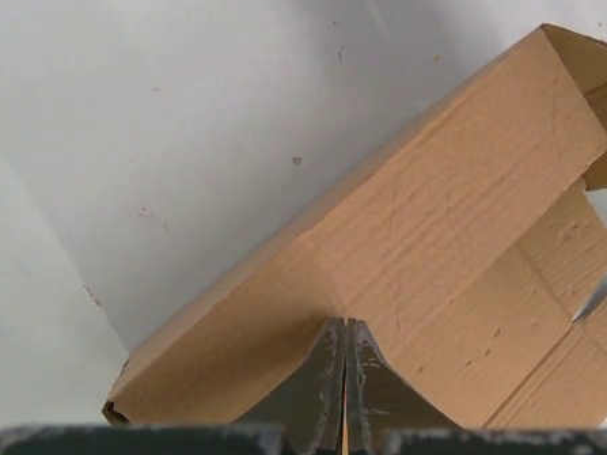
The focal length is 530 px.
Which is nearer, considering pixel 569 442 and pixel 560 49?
pixel 569 442

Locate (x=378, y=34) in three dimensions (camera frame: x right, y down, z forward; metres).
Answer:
(0.037, -0.094, 0.261)

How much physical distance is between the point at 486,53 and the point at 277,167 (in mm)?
130

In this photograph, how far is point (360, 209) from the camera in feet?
0.49

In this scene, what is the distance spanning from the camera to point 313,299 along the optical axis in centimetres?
14.6

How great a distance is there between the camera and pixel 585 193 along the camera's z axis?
0.28 meters

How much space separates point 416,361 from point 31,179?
17.7 cm

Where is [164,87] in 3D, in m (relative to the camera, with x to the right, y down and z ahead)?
(-0.058, -0.059, 0.233)

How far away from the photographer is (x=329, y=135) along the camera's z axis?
24.9cm

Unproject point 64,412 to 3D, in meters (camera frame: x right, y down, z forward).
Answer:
(-0.093, 0.072, 0.210)

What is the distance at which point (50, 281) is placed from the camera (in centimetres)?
21.5

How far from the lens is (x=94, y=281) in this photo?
0.22 metres

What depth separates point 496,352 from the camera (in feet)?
0.81

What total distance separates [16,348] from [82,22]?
0.13 meters

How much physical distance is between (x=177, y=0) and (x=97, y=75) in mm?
48

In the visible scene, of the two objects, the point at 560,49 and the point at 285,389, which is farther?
the point at 560,49

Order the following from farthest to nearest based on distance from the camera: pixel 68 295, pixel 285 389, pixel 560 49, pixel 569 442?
pixel 68 295
pixel 560 49
pixel 285 389
pixel 569 442

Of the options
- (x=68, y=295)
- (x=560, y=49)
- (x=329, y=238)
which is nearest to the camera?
(x=329, y=238)

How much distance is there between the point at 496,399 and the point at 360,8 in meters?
0.20

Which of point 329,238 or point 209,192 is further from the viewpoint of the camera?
point 209,192

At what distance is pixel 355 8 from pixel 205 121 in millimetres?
93

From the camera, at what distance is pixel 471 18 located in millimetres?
275

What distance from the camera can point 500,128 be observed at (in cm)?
16.4
